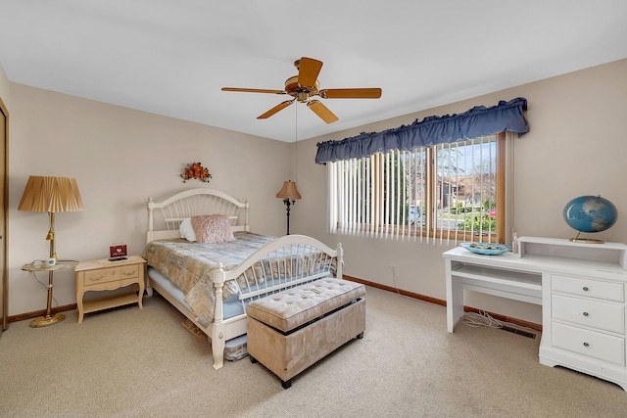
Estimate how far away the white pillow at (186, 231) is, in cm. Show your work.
Edge pixels: (185, 218), (192, 242)
True span ≈ 33.7 cm
Span in pixels = √((192 − 185)² + (242 − 218)²) = 25 px
Focal length ≈ 260 px
Distance from the camera = focal length × true span / span in pixels = 260 × 33.7 / 25 = 350.5 cm
